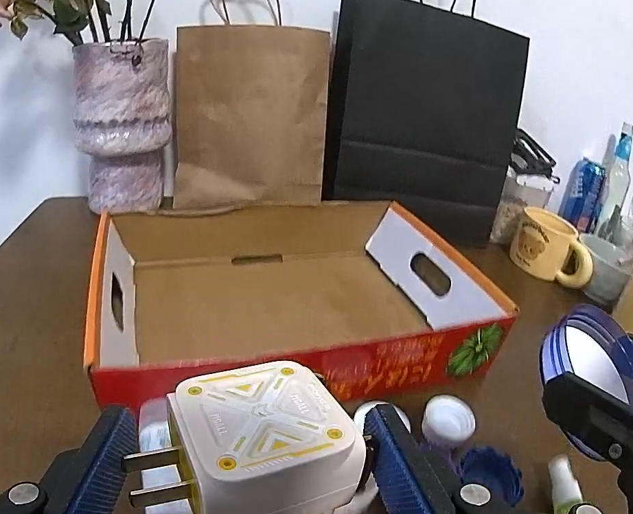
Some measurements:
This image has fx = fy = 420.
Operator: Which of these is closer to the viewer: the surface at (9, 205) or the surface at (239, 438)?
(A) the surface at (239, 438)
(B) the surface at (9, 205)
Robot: (A) the surface at (239, 438)
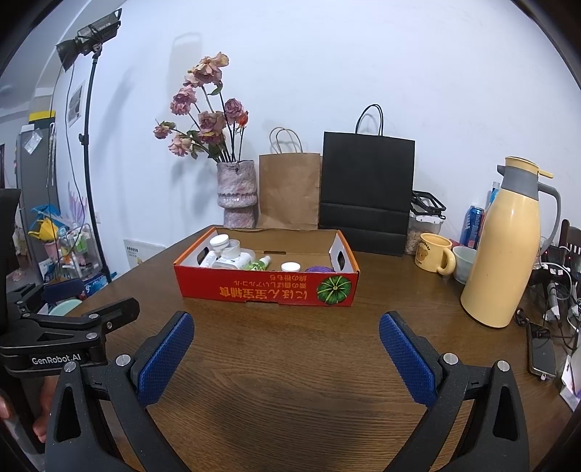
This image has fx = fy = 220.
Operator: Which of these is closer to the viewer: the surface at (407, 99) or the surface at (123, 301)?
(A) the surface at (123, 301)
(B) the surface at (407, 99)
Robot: (A) the surface at (123, 301)
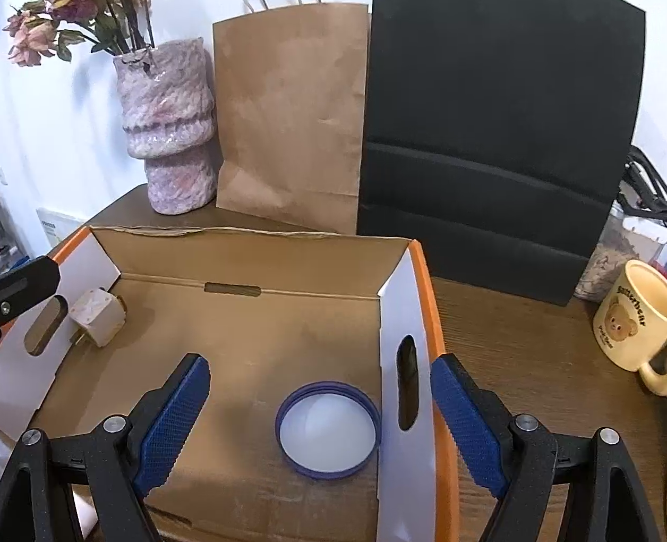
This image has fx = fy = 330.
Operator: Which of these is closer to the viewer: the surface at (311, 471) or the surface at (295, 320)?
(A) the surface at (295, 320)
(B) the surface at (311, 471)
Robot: (B) the surface at (311, 471)
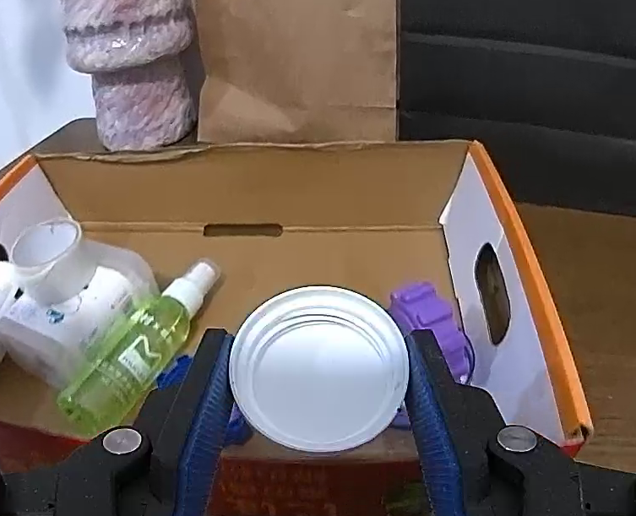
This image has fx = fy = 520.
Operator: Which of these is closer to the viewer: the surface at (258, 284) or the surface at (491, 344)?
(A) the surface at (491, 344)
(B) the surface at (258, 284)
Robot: (A) the surface at (491, 344)
